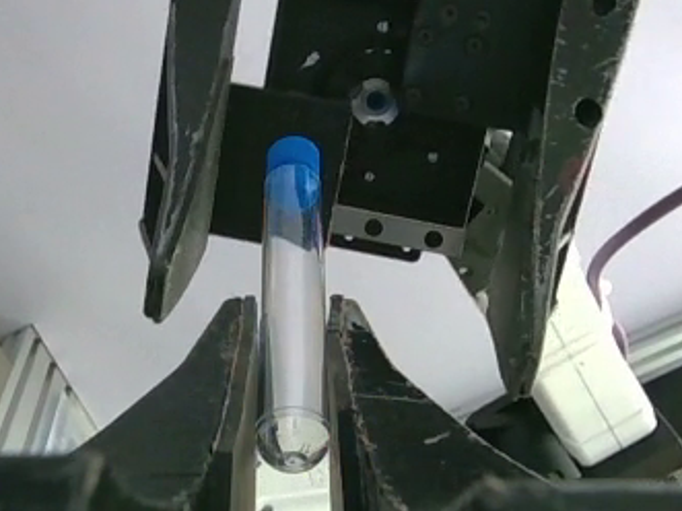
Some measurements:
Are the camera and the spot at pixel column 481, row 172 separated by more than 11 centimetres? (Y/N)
Y
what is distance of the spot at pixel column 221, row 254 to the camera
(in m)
Approximately 0.762 metres
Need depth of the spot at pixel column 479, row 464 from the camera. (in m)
Approximately 0.077 metres
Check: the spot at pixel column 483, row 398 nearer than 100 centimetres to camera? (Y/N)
Y
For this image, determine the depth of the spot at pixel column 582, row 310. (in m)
Approximately 0.431 metres
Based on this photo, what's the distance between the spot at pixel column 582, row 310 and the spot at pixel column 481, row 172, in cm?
Approximately 19.2 centimetres
